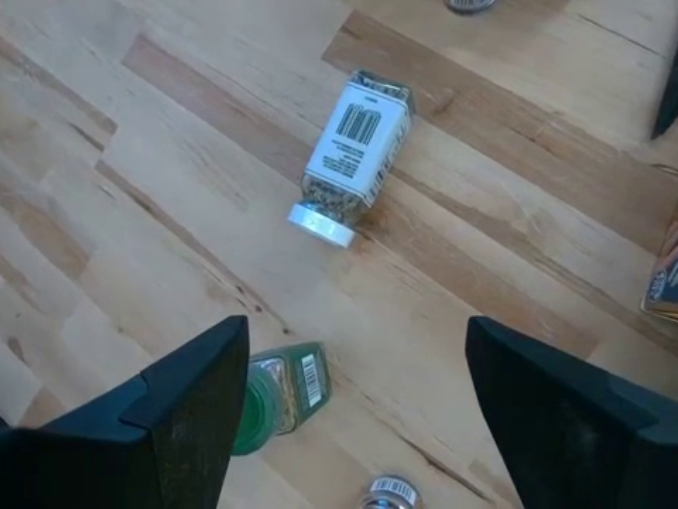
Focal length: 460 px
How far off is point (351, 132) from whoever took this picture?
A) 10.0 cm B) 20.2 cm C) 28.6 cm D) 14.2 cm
C)
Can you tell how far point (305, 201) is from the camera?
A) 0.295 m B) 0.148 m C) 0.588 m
A)
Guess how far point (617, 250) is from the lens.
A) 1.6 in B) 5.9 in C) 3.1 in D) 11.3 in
D)
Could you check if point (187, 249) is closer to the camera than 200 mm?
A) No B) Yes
A)
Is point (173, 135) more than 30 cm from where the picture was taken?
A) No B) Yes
B)
